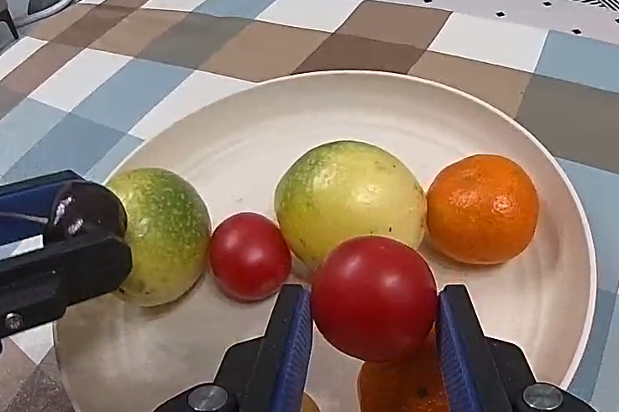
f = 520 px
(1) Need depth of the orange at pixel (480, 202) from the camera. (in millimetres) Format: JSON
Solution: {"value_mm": 165}
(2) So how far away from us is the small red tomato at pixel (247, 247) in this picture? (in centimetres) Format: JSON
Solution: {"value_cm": 17.0}
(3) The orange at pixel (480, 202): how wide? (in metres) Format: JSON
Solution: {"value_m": 0.037}
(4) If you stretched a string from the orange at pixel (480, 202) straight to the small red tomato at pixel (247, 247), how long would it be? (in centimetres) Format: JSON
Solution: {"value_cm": 7.9}
